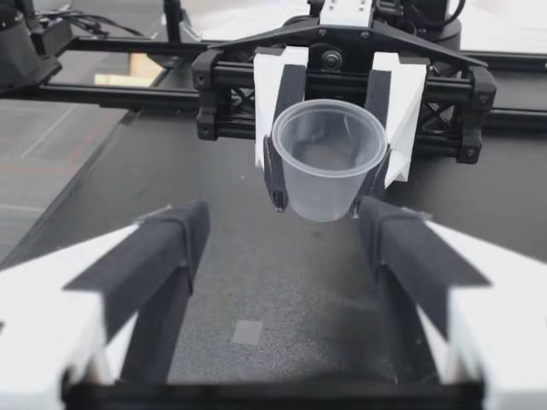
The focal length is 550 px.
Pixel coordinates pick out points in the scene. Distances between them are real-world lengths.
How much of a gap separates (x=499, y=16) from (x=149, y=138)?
0.60 meters

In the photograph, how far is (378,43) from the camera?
27.0 cm

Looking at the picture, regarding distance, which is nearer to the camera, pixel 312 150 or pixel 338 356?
pixel 312 150

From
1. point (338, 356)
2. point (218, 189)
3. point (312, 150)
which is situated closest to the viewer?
point (312, 150)

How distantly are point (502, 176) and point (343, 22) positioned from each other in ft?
1.08

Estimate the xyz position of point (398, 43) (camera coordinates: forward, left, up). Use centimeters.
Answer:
(26.7, -6.3, 8.3)

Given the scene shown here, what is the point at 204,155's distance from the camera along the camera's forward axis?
1.878ft

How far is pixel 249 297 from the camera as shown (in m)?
0.41

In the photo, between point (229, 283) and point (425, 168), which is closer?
point (229, 283)

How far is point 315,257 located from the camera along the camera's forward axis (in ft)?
1.45

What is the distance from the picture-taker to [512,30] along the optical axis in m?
0.82

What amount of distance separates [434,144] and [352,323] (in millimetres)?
156

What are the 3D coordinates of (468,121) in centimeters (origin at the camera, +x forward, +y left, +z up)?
(27.8, -10.1, 4.7)

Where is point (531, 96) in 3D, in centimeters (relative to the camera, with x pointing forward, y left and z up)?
(67.3, -32.2, 14.4)

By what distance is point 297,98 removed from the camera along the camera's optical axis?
9.91 inches

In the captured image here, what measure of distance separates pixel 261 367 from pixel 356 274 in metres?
0.11

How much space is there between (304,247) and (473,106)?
212 mm

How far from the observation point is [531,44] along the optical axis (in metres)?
0.79

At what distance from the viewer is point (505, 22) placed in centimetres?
84.5

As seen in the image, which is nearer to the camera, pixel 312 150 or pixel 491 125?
pixel 312 150

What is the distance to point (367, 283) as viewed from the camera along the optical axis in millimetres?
417

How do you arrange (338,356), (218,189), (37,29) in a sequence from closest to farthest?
(338,356) < (218,189) < (37,29)
